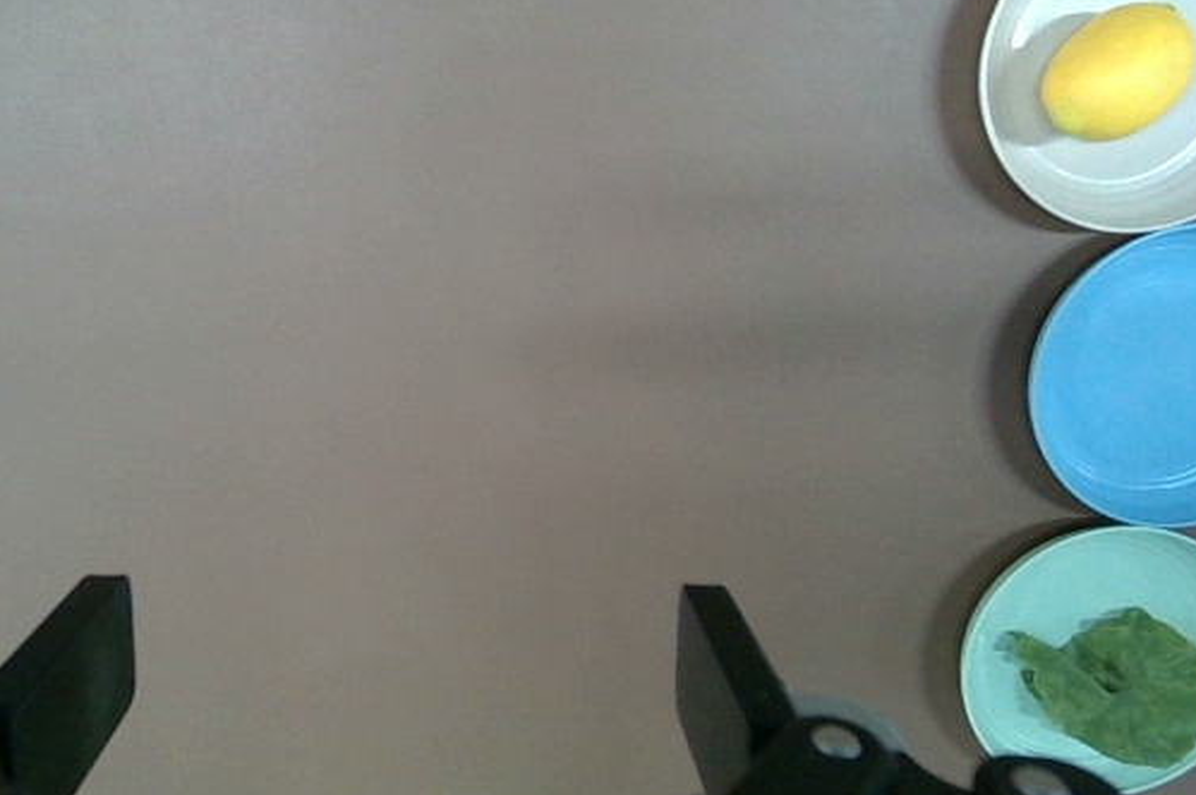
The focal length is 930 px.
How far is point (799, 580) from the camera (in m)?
0.622
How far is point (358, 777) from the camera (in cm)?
64.2
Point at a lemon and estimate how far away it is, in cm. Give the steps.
Pixel: (1120, 70)
Endpoints: (1093, 20), (1146, 125)
Size in the image = √((1146 − 1093)² + (125 − 20)²) = 118 px
Physical size ≈ 6.6 cm
Distance from the camera = focal length × physical size / size in the image = 930 × 6.6 / 118 = 52.0 cm
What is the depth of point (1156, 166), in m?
0.569
